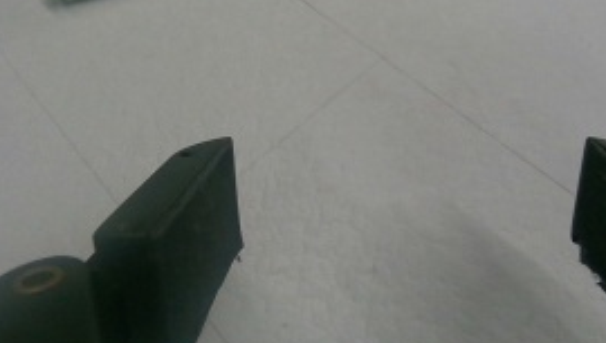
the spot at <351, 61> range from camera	16.5 centimetres
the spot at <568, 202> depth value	13.1 centimetres
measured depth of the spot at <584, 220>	8.8 centimetres
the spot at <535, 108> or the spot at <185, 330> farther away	the spot at <535, 108>
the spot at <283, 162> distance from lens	15.1 centimetres
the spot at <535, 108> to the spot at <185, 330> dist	12.2 centimetres
